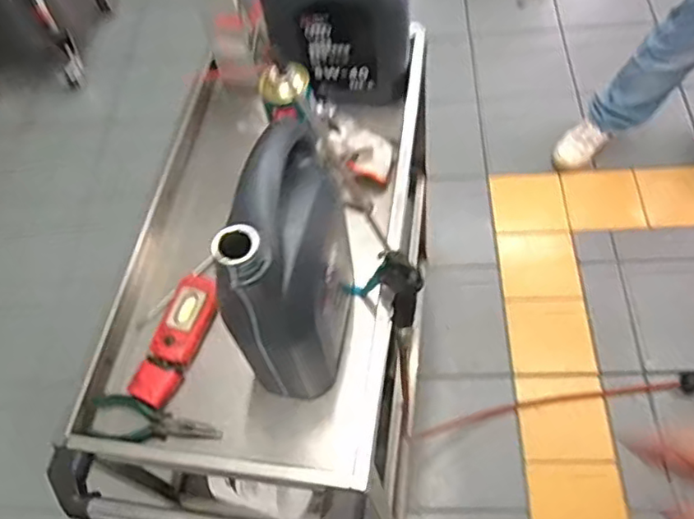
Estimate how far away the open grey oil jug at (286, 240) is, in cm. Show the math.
Opposite edges: (272, 122), (306, 398)
True span ~ 29.2 cm
Apparent span = sqrt((306 - 272)**2 + (398 - 122)**2) = 278 px
Focal length ~ 620 px
Distance = focal length * true span / apparent span = 620 * 29.2 / 278 = 65.1 cm
